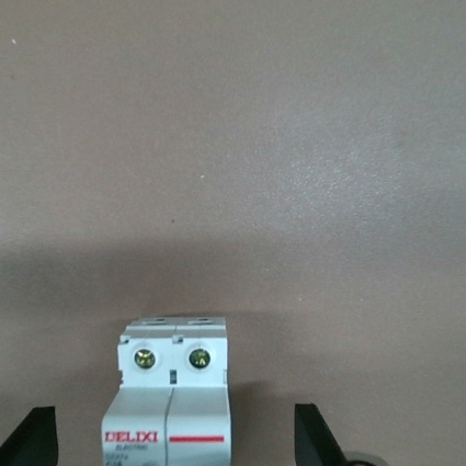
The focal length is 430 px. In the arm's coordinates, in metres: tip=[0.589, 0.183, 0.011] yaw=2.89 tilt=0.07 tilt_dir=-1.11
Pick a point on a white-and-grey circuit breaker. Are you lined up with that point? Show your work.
White-and-grey circuit breaker: pixel (171, 423)
Spot straight below the gripper: (175, 414)
Gap right in the picture: about 0.004 m
Gap up in the picture: about 0.017 m, ignoring height (the point only appears below the landing spot because of the viewpoint)
Picture right, in the arm's axes = (cos(yaw), sin(yaw)) = (cos(2.89), sin(2.89)) = (-0.969, 0.249)
Picture up, in the arm's axes = (-sin(yaw), cos(yaw)) = (-0.249, -0.969)
Move = gap right * picture right + gap up * picture up = 0.004 * (-0.969, 0.249) + 0.017 * (-0.249, -0.969) = (-0.008, -0.015) m
New position = tip + move = (0.589, 0.183) + (-0.008, -0.015) = (0.581, 0.168) m
Length of the move = sqrt((-0.008)^2 + (-0.015)^2) = 0.017 m
Lined up (within 0.02 m)? 0.017 < 0.02, so yes
